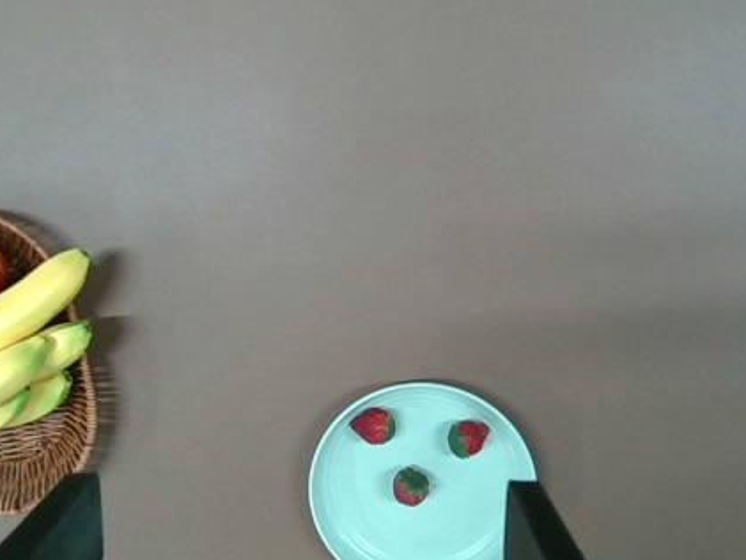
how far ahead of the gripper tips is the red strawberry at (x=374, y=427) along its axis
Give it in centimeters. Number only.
42.0
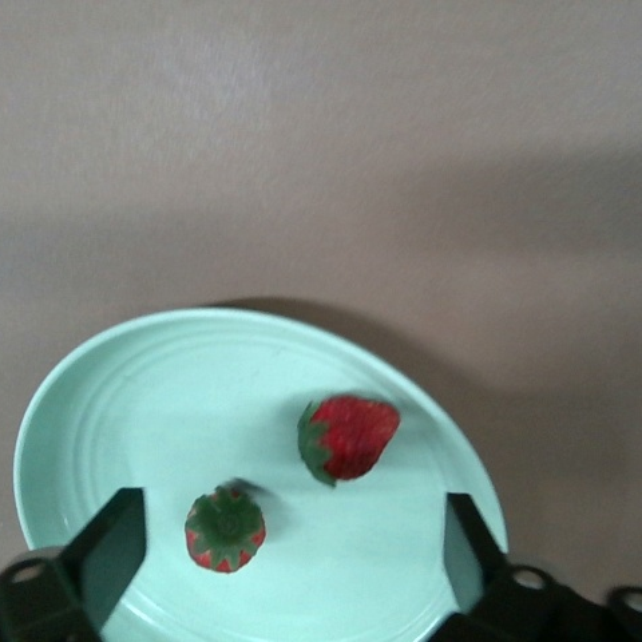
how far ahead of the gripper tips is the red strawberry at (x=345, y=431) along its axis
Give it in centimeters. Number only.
1.5
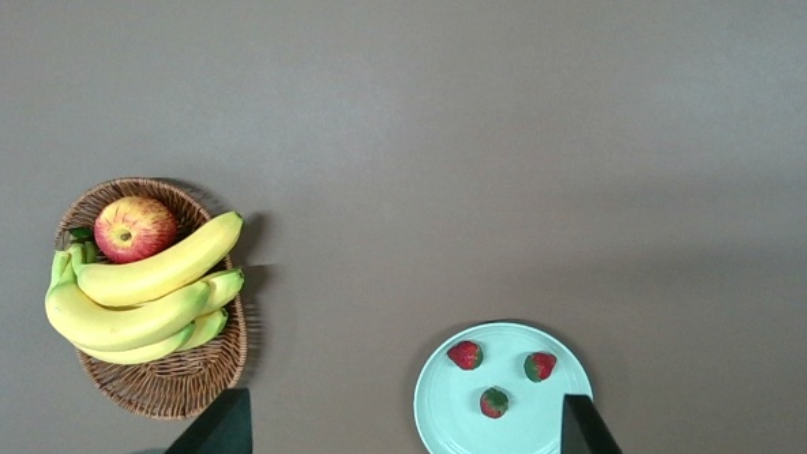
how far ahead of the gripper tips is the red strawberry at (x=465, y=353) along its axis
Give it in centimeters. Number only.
40.7
